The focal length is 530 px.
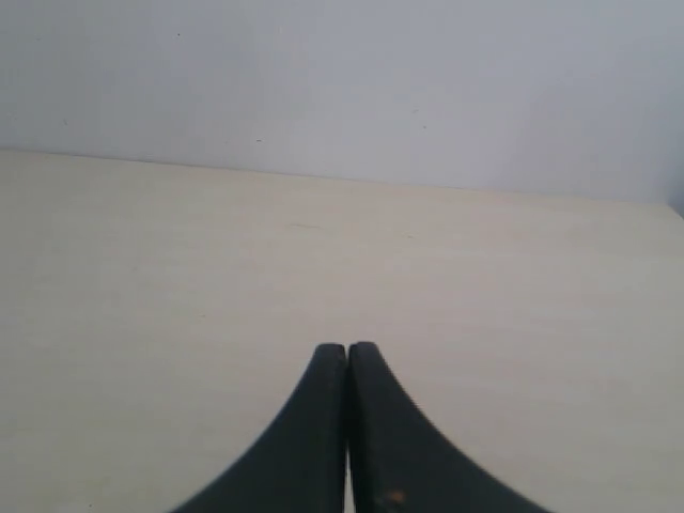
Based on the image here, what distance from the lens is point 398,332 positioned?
437 mm

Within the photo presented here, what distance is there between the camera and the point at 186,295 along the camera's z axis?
1.503 feet

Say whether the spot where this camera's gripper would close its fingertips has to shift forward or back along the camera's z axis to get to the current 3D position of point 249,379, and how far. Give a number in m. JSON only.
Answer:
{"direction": "forward", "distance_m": 0.258}

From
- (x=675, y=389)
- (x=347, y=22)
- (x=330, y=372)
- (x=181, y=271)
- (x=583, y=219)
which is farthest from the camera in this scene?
(x=583, y=219)

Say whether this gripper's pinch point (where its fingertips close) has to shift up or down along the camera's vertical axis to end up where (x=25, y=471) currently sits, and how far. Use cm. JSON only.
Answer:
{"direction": "down", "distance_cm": 10.1}

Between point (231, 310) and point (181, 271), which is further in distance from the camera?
point (181, 271)

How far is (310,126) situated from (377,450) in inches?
24.31

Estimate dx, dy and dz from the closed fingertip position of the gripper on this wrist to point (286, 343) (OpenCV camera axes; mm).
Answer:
(-43, 51, 295)

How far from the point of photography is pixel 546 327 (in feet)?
1.510

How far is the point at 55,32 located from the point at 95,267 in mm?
319

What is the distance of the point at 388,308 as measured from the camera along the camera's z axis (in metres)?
0.464

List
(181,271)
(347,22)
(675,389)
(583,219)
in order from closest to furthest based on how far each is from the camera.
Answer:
(675,389)
(181,271)
(347,22)
(583,219)

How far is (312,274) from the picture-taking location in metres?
0.501

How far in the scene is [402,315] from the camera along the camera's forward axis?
45.7cm

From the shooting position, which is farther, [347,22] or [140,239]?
[347,22]

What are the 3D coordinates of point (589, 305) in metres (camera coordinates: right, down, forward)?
(0.232, 0.064, 0.495)

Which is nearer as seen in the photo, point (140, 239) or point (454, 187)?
point (140, 239)

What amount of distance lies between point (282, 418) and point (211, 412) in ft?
0.952

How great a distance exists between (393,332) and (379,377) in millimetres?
344

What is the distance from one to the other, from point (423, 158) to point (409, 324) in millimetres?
298

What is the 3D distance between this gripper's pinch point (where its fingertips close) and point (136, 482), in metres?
0.244

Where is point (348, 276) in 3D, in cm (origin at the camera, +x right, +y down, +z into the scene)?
(0.8, 3.8, 50.2)

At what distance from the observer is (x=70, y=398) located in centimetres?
35.3

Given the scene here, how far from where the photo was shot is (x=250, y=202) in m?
0.622

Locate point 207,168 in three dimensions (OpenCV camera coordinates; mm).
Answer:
(-175, -90, 700)

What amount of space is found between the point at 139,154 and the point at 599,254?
22.71 inches

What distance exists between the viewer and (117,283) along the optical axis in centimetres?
46.6
